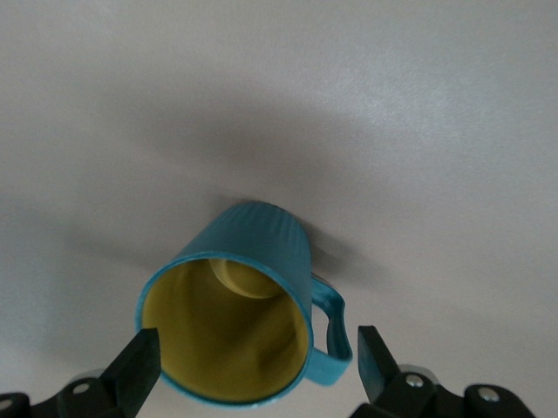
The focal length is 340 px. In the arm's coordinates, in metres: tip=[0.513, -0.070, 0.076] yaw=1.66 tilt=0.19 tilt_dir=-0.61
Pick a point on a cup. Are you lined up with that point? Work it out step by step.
Cup: at (227, 305)
Where the gripper would land: (278, 267)
Error right in the picture ~ -0.031 m
Error up in the picture ~ -0.019 m
Picture right, in the arm's axes = (cos(yaw), sin(yaw)) = (cos(1.66), sin(1.66)) = (-0.089, 0.996)
Picture up, in the arm's axes = (-sin(yaw), cos(yaw)) = (-0.996, -0.089)
Move = error right * picture right + error up * picture up = -0.031 * (-0.089, 0.996) + (-0.019) * (-0.996, -0.089) = (0.022, -0.029) m
New position = tip + move = (0.513, -0.070) + (0.022, -0.029) = (0.535, -0.099) m
Distance to move = sqrt(0.022**2 + (-0.029)**2) = 0.036 m
Lined up (within 0.02 m)? 0.036 >= 0.02, so no
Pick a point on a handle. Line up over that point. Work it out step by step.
Handle: at (326, 367)
Where the gripper would land: (278, 267)
Error right in the picture ~ 0.034 m
Error up in the picture ~ -0.028 m
Picture right, in the arm's axes = (cos(yaw), sin(yaw)) = (cos(1.66), sin(1.66)) = (-0.089, 0.996)
Picture up, in the arm's axes = (-sin(yaw), cos(yaw)) = (-0.996, -0.089)
Move = error right * picture right + error up * picture up = 0.034 * (-0.089, 0.996) + (-0.028) * (-0.996, -0.089) = (0.025, 0.036) m
New position = tip + move = (0.513, -0.070) + (0.025, 0.036) = (0.538, -0.034) m
Distance to move = sqrt(0.025**2 + 0.036**2) = 0.044 m
Lined up before moving (within 0.02 m)? 0.044 >= 0.02, so no
